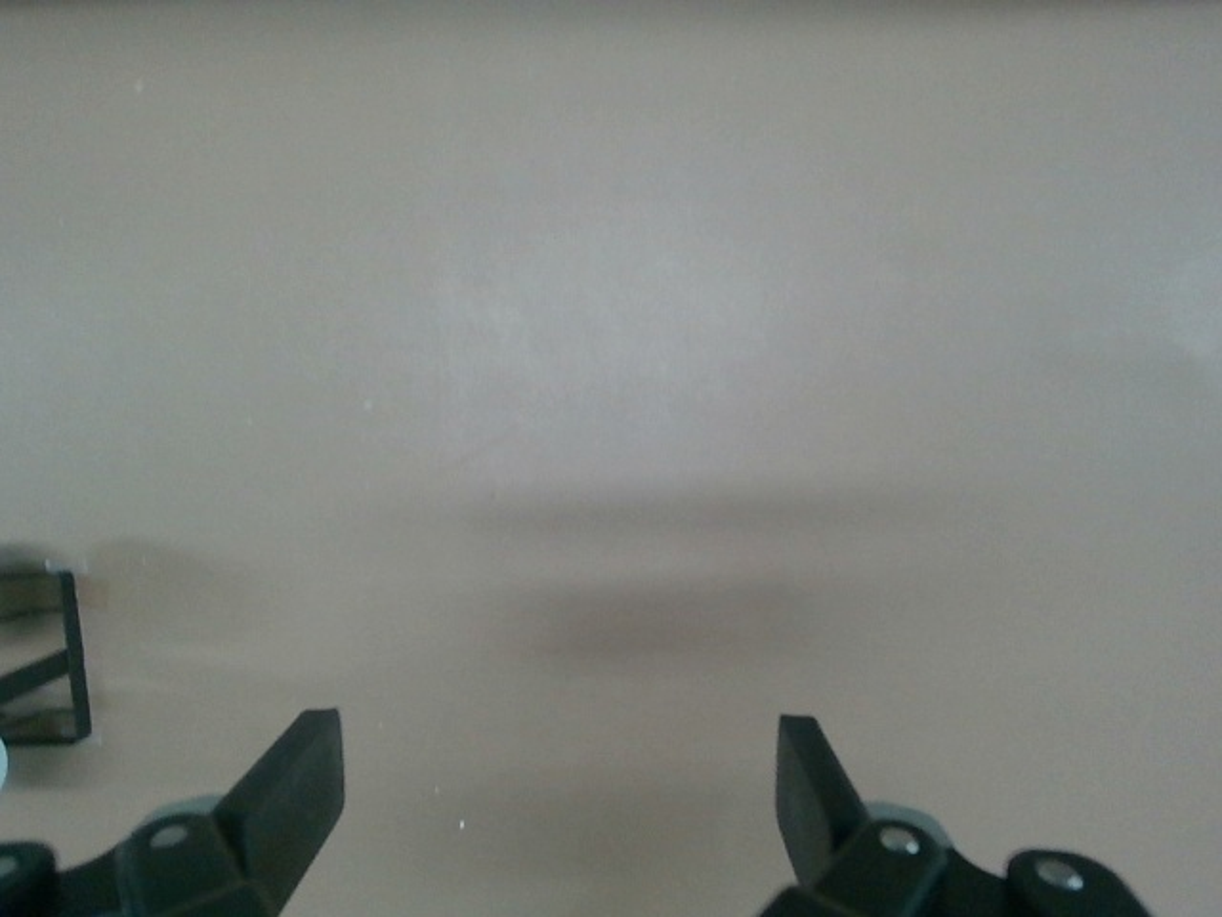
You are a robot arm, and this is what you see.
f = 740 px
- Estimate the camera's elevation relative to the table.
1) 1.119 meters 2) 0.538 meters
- 2) 0.538 meters
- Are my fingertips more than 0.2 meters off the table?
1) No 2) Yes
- 2) Yes
